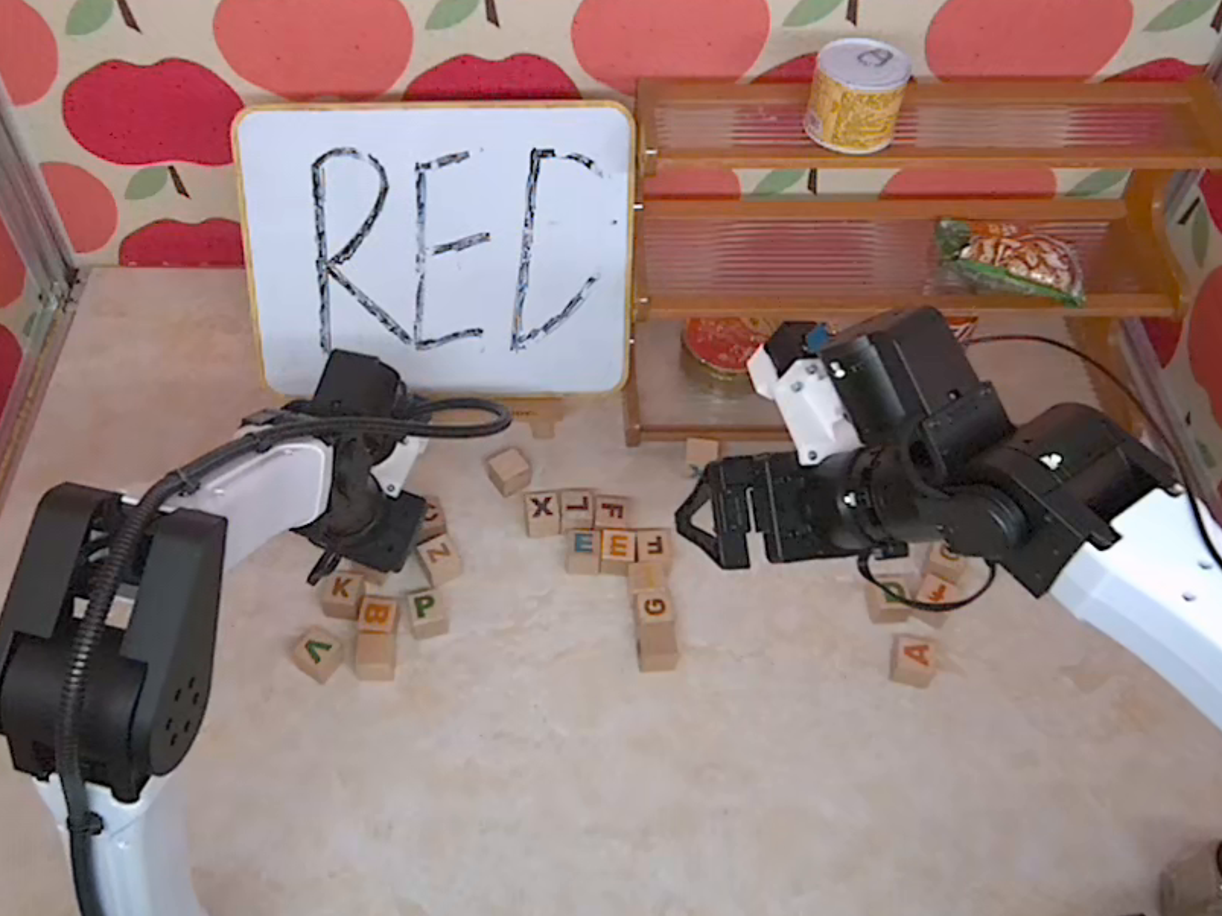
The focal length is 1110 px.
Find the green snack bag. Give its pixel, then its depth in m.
(1017, 254), 0.955 m
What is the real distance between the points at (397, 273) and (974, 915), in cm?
68.7
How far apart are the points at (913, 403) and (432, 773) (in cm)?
52.0
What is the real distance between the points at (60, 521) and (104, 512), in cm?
2.6
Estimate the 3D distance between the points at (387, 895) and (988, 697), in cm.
51.0
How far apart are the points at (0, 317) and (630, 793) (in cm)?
79.3
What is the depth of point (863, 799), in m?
0.877
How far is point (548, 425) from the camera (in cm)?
108.6
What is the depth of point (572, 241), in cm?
99.4
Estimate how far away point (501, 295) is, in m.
1.016
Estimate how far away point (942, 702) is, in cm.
92.0
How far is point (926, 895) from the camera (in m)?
0.827
